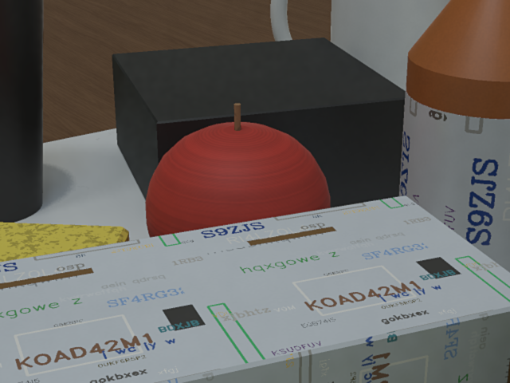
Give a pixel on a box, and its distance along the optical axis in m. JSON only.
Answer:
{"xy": [272, 95], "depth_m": 0.458}

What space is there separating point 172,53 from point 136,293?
0.310 metres

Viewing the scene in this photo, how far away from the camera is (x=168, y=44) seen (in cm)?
403.2

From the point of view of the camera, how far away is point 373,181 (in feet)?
1.529

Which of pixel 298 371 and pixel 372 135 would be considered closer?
pixel 298 371

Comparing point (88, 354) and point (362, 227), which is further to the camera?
point (362, 227)

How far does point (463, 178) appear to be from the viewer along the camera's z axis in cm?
35.0

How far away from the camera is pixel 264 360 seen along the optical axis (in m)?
0.209

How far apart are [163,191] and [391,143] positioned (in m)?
0.142

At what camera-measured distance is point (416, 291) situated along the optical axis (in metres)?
0.236

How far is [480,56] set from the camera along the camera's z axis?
337 mm

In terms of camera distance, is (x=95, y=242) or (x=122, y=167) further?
(x=122, y=167)

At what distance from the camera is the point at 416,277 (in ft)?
0.798

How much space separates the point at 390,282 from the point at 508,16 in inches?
5.48

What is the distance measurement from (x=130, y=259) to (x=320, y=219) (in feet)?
0.185

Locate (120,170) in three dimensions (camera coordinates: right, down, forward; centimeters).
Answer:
(-7.1, -1.1, 51.4)

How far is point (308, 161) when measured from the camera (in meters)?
0.369

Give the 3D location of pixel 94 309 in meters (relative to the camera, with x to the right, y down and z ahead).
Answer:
(-0.038, 0.028, 0.229)
